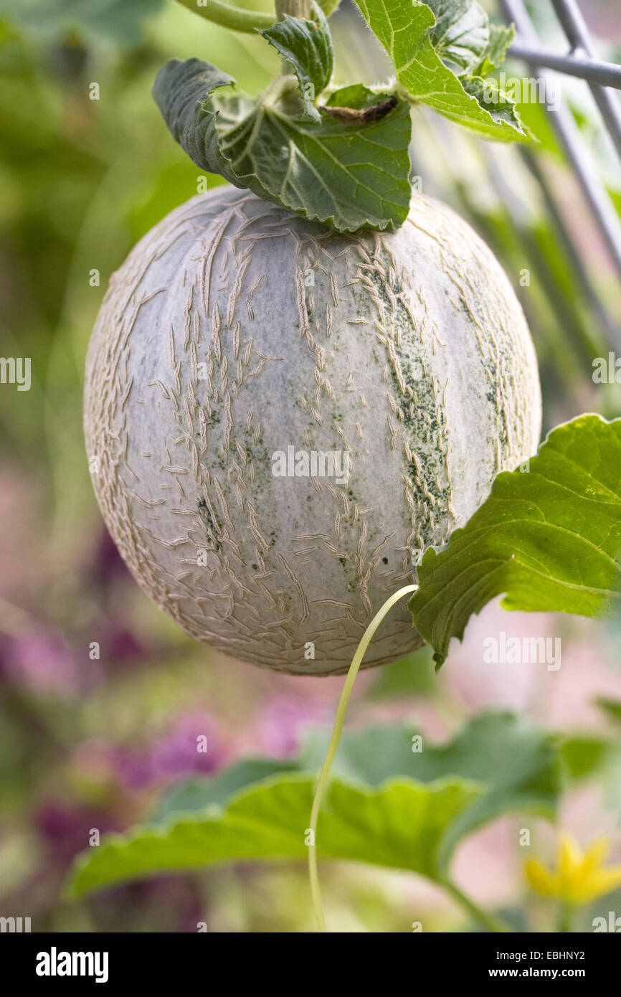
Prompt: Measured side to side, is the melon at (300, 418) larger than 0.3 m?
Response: Nope

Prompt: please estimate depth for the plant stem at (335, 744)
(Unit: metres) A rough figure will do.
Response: 0.38 m

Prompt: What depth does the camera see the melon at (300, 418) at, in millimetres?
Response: 378 mm

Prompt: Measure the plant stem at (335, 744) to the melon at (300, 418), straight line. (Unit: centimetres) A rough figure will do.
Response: 9 cm

